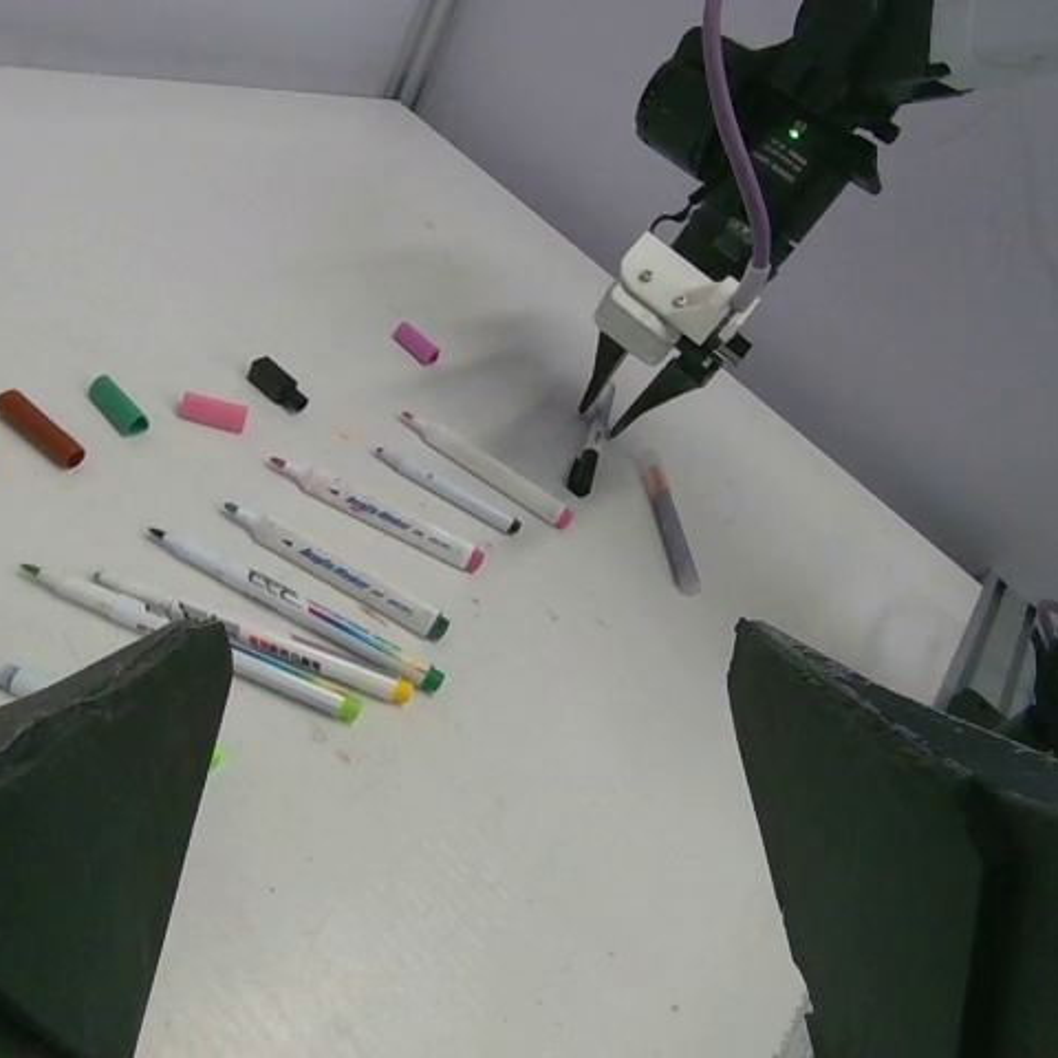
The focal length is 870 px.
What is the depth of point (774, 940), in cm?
35.2
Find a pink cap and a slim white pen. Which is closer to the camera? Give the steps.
Pink cap: pixel (214, 413), depth ≈ 41.2 cm
Slim white pen: pixel (439, 439), depth ≈ 48.1 cm
Depths: 41.2 < 48.1
Answer: pink cap
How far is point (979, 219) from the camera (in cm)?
63.9
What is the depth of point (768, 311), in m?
0.752
